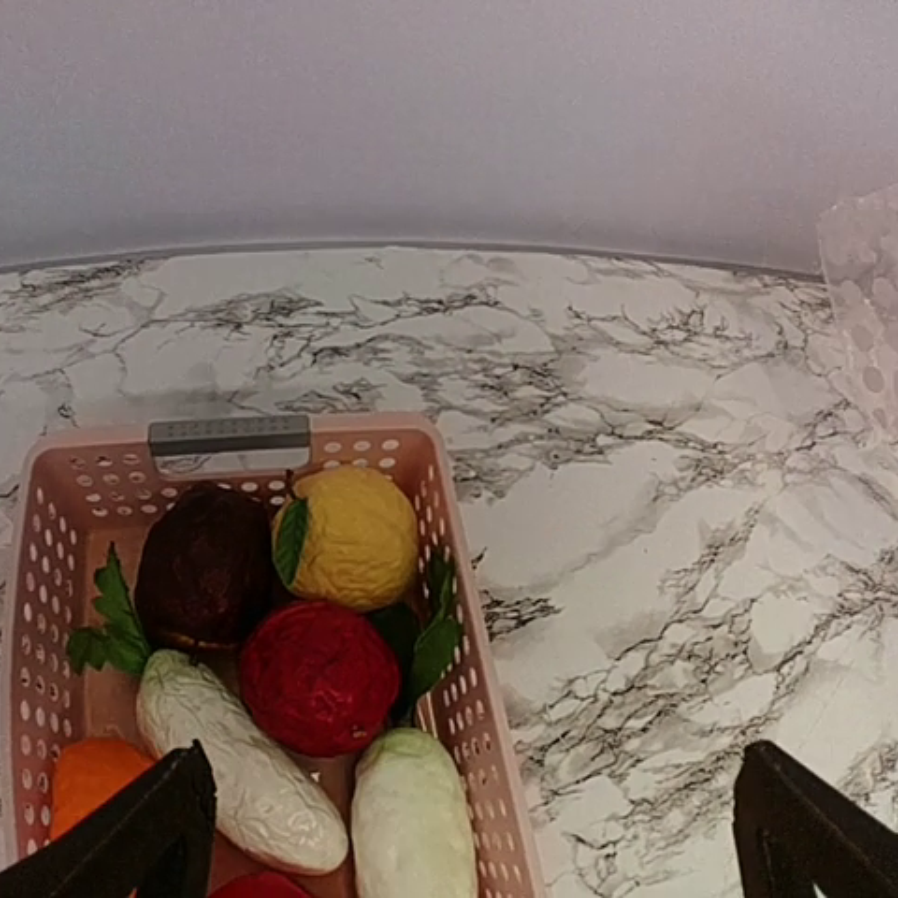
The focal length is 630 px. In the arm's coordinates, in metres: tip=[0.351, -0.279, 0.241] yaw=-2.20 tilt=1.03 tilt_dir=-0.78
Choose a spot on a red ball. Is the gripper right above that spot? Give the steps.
Red ball: at (318, 678)
Where the gripper would land: (372, 811)
Error right in the image ≈ -0.027 m
Error up in the image ≈ 0.054 m
Image right, in the arm's axes = (cos(yaw), sin(yaw)) = (cos(-2.20), sin(-2.20)) = (-0.589, -0.808)
Image up, in the arm's axes = (-sin(yaw), cos(yaw)) = (0.808, -0.589)
Move = error right × image right + error up × image up = -0.027 × (-0.589, -0.808) + 0.054 × (0.808, -0.589) = (0.060, -0.010) m
New position = tip + move = (0.351, -0.279) + (0.060, -0.010) = (0.411, -0.289) m
Length of the move = √(0.060² + (-0.010)²) = 0.061 m
Lined up (within 0.02 m)? 0.061 ≥ 0.02, so no
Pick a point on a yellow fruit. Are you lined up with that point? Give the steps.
Yellow fruit: at (356, 562)
Where the gripper would land: (372, 811)
Error right in the image ≈ -0.014 m
Error up in the image ≈ 0.110 m
Image right, in the arm's axes = (cos(yaw), sin(yaw)) = (cos(-2.20), sin(-2.20)) = (-0.589, -0.808)
Image up, in the arm's axes = (-sin(yaw), cos(yaw)) = (0.808, -0.589)
Move = error right × image right + error up × image up = -0.014 × (-0.589, -0.808) + 0.110 × (0.808, -0.589) = (0.097, -0.053) m
New position = tip + move = (0.351, -0.279) + (0.097, -0.053) = (0.448, -0.332) m
Length of the move = √(0.097² + (-0.053)²) = 0.111 m
Lined up (within 0.02 m)? 0.111 ≥ 0.02, so no
